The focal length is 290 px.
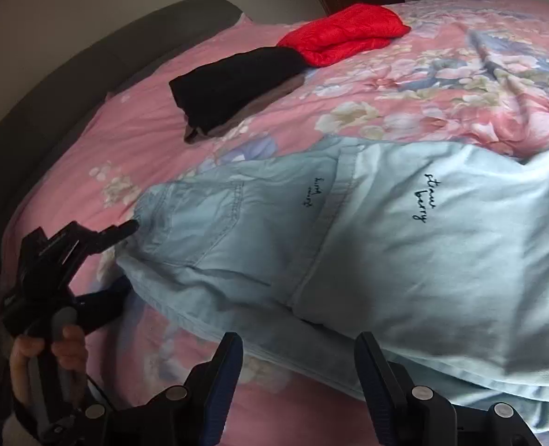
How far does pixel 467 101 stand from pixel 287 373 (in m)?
0.317

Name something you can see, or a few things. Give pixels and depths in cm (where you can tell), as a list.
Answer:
- bedspread (509,68)
- pants (393,253): 16.3 cm

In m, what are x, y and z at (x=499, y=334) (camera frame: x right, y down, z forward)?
(0.108, 0.050, 0.098)

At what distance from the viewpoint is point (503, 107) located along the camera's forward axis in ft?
0.686

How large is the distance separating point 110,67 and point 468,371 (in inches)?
51.06

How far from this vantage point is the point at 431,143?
183mm

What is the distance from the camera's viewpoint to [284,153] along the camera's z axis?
0.327 meters

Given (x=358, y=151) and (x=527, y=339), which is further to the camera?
(x=358, y=151)

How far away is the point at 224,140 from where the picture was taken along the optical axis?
46.9 centimetres

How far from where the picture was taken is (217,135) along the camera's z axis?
0.509 metres

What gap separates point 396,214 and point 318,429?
0.140 metres

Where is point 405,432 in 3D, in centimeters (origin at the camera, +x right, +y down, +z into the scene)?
(3.5, 5.5, 5.5)

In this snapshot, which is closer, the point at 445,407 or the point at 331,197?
the point at 445,407

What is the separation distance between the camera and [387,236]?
0.173 meters

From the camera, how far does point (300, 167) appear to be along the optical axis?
0.845 ft

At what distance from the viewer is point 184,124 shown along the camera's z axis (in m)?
0.651

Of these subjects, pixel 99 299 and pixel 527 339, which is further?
pixel 99 299

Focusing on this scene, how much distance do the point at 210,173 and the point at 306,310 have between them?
0.679 feet
